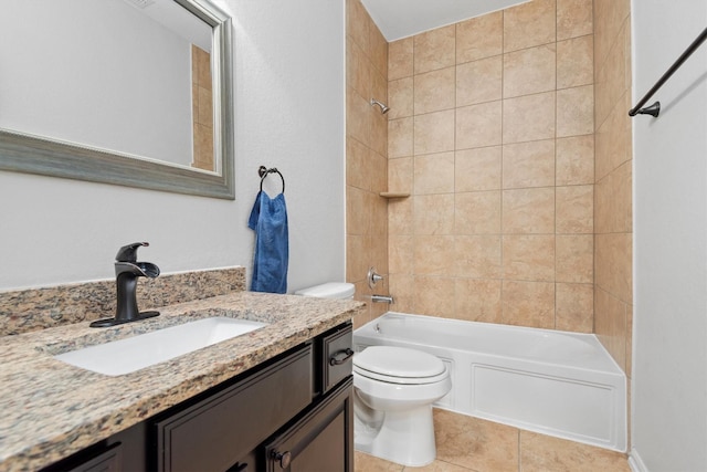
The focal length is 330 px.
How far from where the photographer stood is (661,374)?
47.4 inches

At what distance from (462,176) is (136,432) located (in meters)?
2.52

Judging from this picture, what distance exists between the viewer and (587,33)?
2.22 m

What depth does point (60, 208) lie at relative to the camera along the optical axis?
80 cm

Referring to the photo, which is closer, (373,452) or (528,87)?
(373,452)

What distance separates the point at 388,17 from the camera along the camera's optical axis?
2.52 metres

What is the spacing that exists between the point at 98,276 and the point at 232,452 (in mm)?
607

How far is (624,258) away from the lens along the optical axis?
1572mm

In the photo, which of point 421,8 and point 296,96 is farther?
point 421,8

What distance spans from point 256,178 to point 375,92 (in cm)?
158

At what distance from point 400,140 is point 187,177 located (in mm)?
2047

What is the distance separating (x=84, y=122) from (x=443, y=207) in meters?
2.28

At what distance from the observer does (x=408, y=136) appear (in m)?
2.77

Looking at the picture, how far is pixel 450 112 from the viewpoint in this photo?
2.62 m

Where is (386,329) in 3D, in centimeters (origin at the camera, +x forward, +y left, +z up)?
(257, -25, -73)

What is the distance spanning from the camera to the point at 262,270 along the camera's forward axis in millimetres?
1349

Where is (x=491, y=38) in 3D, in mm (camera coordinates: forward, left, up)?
(2484, -1032, 1484)

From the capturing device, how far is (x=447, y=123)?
263cm

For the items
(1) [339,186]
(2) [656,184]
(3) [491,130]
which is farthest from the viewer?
(3) [491,130]

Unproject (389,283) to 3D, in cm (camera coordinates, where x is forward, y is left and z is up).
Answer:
(283, -31, -41)

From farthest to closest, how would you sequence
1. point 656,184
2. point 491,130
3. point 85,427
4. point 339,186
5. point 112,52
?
point 491,130
point 339,186
point 656,184
point 112,52
point 85,427

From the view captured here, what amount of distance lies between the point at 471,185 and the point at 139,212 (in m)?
2.23

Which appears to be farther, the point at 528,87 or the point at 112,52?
the point at 528,87
